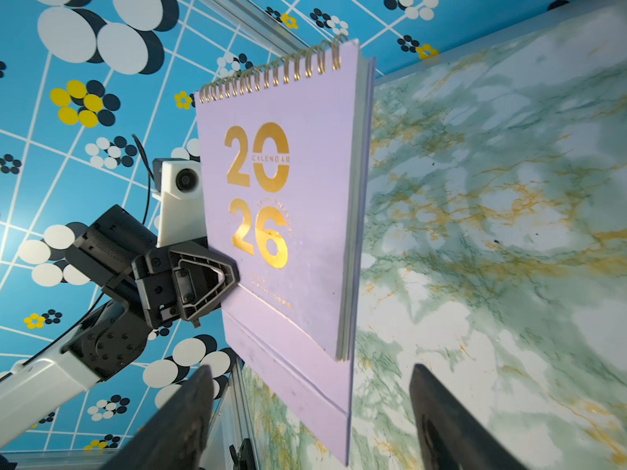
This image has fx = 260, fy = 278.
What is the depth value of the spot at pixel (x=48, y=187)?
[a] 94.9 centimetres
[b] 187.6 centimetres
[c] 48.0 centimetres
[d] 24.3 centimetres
[c] 48.0 centimetres
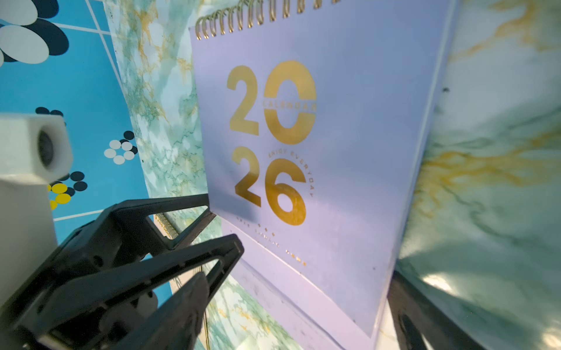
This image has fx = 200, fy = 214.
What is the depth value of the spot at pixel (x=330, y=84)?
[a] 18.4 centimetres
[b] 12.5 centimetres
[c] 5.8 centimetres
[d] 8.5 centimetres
[d] 8.5 centimetres
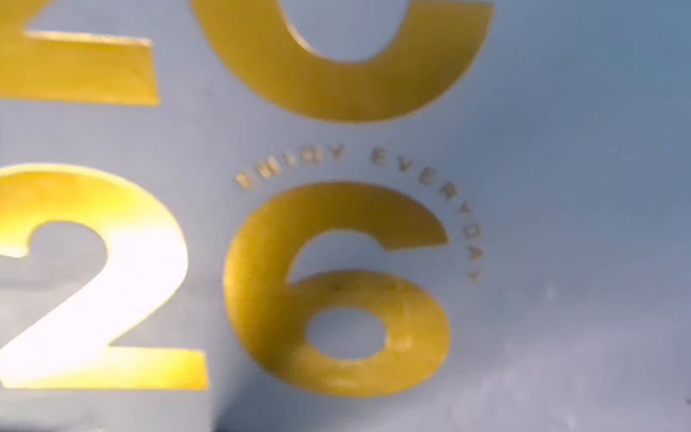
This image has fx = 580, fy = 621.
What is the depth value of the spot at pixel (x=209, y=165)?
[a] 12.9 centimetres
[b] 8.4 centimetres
[b] 8.4 centimetres
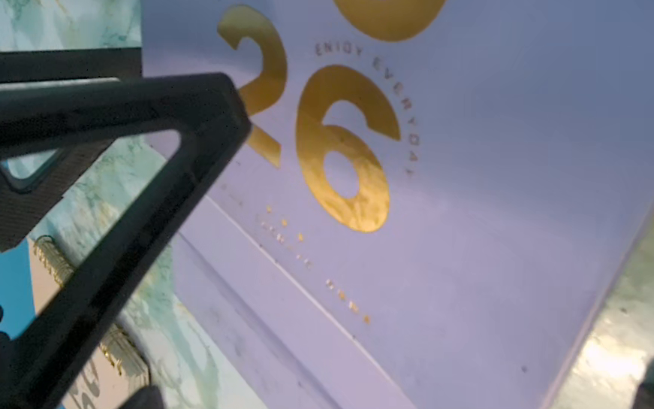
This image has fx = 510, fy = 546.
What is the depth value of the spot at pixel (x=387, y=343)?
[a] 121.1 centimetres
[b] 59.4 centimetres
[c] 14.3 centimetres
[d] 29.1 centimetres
[c] 14.3 centimetres
